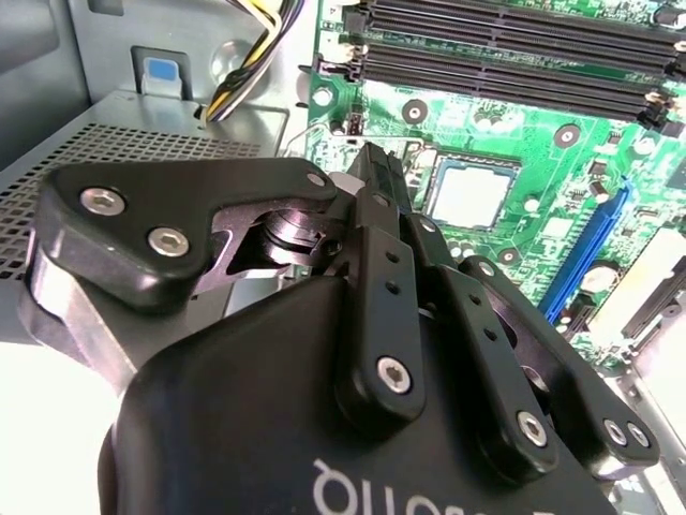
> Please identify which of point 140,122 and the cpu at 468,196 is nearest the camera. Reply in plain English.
The closer one is point 140,122.
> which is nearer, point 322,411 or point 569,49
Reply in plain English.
Point 322,411, it seems.
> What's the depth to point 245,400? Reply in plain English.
Point 245,400 sits about 6.2 cm away.
